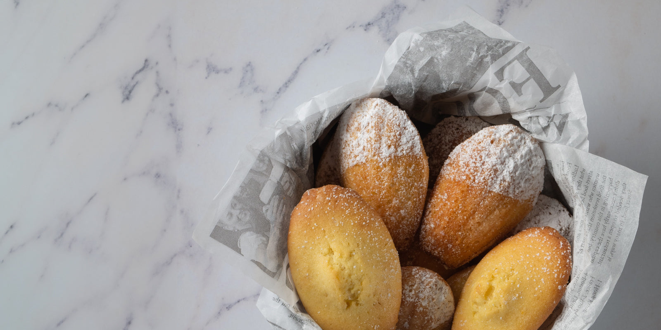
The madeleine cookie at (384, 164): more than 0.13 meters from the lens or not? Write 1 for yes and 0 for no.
1
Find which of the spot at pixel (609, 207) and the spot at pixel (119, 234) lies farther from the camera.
spot at pixel (119, 234)
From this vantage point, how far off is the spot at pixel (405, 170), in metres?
0.309
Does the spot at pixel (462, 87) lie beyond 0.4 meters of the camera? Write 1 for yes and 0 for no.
0
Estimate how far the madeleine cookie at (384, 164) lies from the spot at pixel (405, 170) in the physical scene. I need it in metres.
0.010
